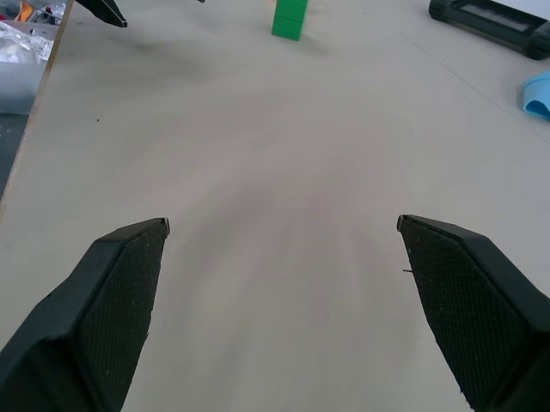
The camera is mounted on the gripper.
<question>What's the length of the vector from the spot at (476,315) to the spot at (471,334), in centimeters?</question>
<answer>0.5 cm</answer>
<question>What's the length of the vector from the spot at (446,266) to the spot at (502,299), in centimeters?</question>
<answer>1.7 cm</answer>
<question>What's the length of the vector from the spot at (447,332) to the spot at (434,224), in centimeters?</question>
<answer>2.6 cm</answer>
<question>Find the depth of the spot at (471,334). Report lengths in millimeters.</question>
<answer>68 mm</answer>
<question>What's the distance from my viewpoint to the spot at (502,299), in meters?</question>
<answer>0.061 m</answer>
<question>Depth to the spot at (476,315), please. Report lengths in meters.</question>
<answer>0.066 m</answer>
